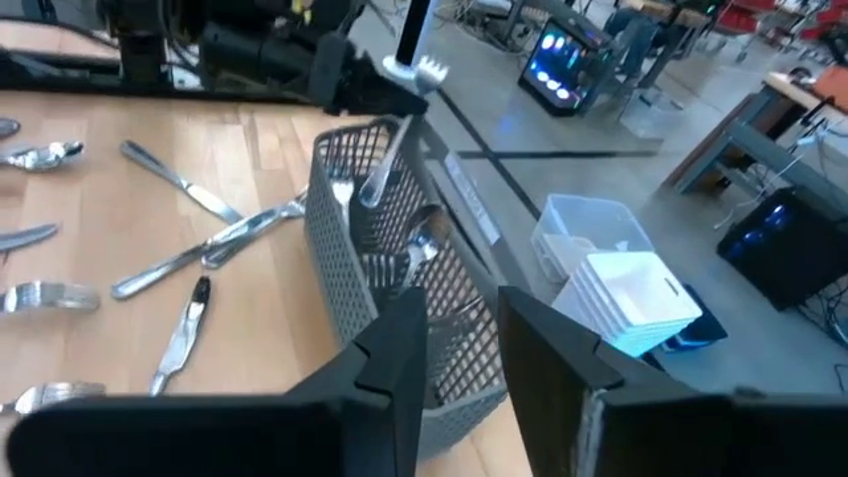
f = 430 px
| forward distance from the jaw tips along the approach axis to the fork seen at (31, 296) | 229 mm |
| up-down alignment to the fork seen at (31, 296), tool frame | down: 121 mm |
